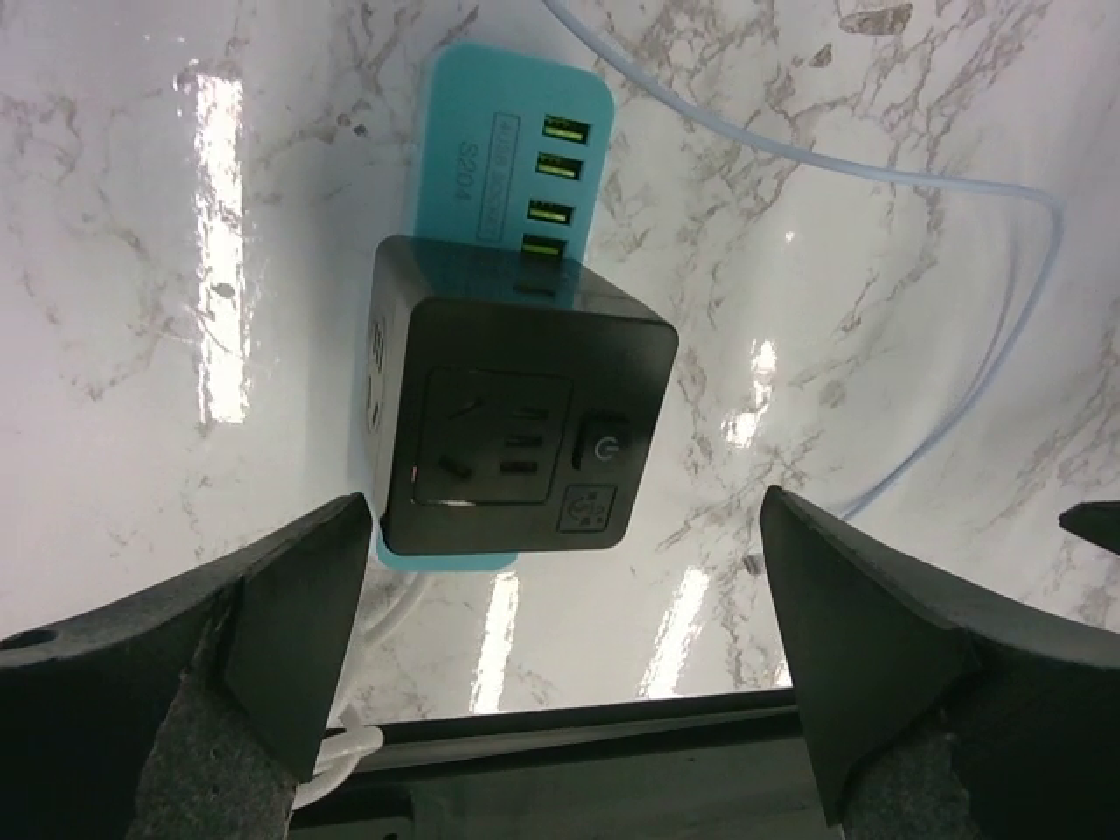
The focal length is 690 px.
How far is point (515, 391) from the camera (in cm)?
14.2
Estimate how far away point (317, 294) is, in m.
0.211
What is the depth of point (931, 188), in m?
0.254
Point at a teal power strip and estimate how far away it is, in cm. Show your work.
Pixel: (515, 130)
Edge pixels: (420, 135), (603, 167)
Size in pixels = √((603 - 420)² + (167 - 135)²) = 186 px
Physical size ≈ 4.9 cm
Distance = focal length × physical size / size in pixels = 690 × 4.9 / 186 = 18.2 cm
